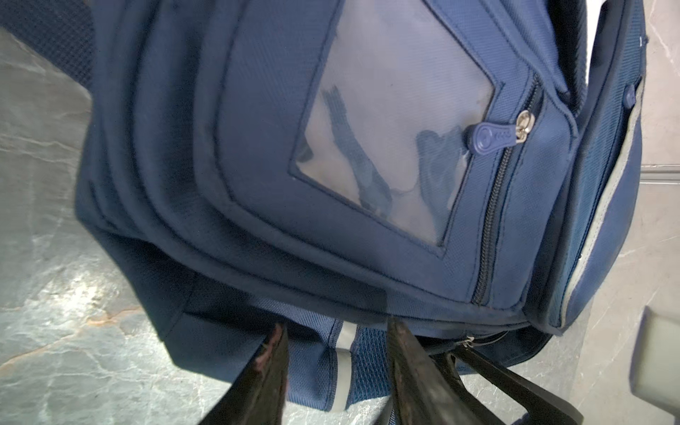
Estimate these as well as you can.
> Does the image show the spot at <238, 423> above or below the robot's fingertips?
below
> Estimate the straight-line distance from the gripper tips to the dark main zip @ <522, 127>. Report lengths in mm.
140mm
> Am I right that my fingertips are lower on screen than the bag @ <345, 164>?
yes
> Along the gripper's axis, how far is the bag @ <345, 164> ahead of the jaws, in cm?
3.1cm
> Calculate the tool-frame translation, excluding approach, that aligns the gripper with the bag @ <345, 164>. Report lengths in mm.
4mm right / 57mm up
